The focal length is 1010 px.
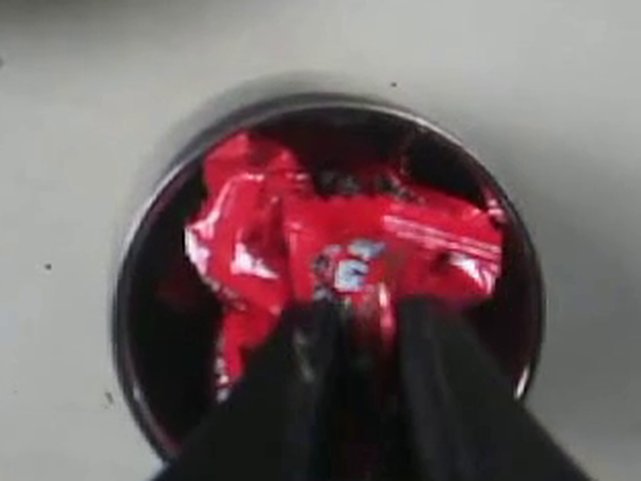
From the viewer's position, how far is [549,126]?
0.776ft

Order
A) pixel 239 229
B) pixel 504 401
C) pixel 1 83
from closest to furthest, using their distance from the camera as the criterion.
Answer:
pixel 504 401
pixel 239 229
pixel 1 83

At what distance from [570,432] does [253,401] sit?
17.2 centimetres

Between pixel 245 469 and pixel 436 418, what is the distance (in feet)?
0.061

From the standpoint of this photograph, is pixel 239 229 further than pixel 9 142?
No

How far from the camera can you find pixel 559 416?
249mm

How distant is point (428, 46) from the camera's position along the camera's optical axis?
0.231 metres

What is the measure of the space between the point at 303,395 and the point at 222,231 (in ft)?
0.200

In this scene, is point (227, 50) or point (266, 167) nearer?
point (266, 167)

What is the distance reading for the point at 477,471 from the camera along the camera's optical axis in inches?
3.26

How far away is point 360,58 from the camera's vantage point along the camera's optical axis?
23.0 centimetres

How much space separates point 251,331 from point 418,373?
6.6cm

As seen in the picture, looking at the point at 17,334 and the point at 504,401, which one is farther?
the point at 17,334

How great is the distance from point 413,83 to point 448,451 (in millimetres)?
155

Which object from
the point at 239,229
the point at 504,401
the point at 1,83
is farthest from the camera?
the point at 1,83

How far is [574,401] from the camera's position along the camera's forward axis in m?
0.249

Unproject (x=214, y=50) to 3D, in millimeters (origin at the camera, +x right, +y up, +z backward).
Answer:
(-24, 43, -227)

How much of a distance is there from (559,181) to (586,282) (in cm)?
2.5

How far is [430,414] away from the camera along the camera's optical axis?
0.309ft

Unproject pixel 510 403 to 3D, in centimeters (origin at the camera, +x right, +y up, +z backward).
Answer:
(1.7, -1.5, -9.4)

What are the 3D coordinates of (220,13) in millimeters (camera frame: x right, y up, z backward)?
(-23, 51, -226)

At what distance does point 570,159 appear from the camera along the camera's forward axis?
0.782 feet

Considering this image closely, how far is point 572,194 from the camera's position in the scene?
0.787 feet
